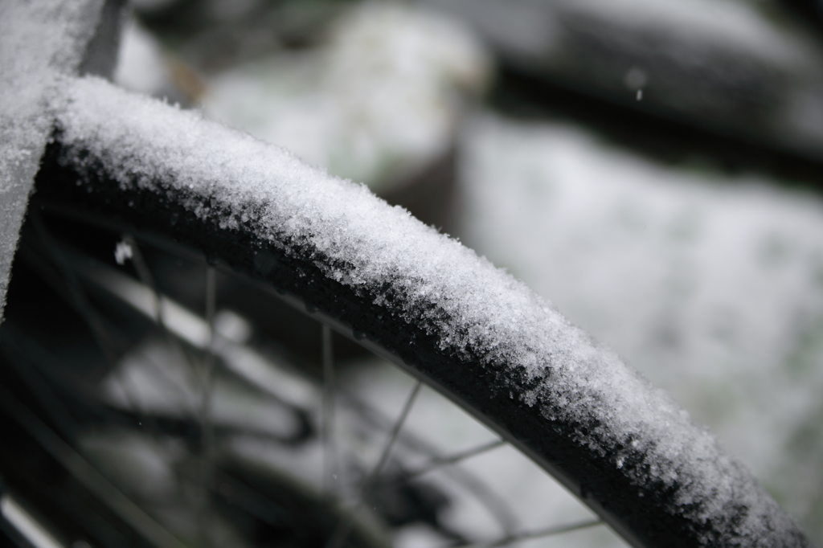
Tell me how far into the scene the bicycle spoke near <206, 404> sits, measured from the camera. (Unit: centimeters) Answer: 35.0 cm
